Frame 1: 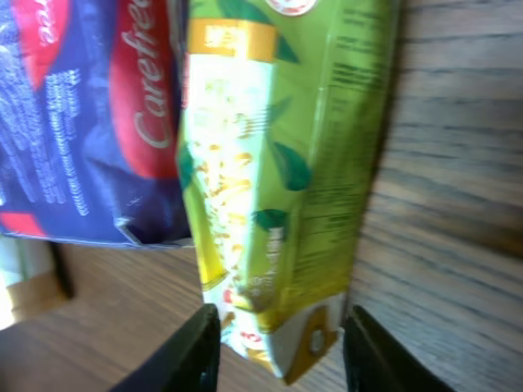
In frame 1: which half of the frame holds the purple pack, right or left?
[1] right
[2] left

[2]

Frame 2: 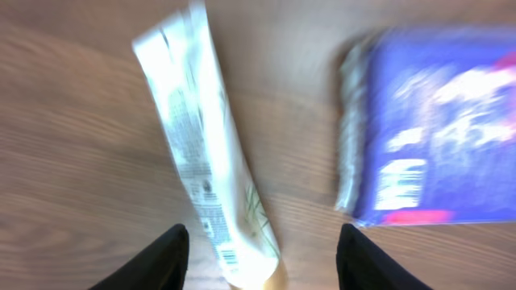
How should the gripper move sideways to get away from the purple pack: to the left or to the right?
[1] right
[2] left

[2]

